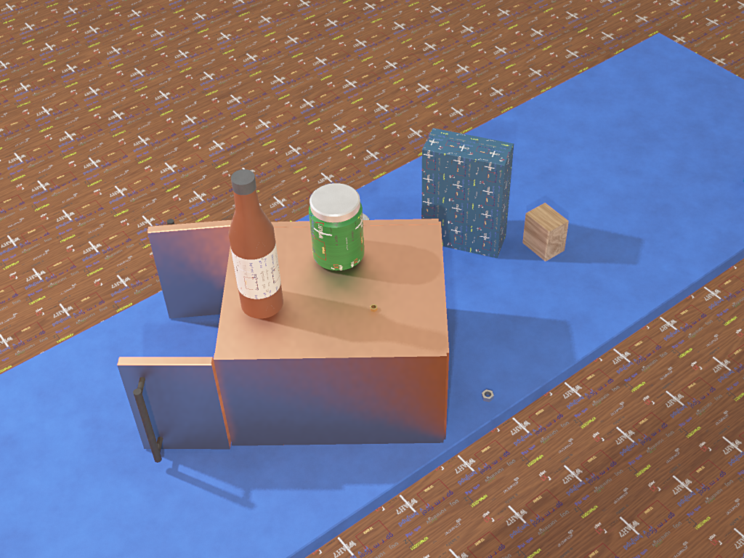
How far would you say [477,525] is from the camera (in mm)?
2309

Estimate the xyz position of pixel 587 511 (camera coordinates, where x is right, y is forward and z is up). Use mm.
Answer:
(485, 2327, -523)

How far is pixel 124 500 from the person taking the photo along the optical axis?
57.82 inches

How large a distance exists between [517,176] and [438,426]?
62.7cm

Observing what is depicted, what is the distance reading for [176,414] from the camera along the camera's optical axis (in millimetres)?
1463

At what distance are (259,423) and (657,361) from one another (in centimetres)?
144.0

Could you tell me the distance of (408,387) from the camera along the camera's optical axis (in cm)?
142.8

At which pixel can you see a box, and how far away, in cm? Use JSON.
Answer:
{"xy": [467, 189], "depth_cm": 170.1}

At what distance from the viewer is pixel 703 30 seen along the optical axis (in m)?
3.67

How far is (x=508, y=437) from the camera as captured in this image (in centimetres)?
247.3

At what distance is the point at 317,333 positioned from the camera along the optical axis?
141.4cm

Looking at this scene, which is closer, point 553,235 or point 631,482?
point 553,235

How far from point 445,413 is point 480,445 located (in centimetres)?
101.3

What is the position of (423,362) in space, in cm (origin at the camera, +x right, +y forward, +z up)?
(6.9, 139.0, -11.3)

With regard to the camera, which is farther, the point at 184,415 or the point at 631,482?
the point at 631,482

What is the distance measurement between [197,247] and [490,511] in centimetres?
107.7

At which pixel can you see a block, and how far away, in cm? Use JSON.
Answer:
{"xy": [545, 232], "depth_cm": 173.9}

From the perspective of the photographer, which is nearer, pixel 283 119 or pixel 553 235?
pixel 553 235

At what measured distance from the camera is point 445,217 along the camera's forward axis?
5.776 feet
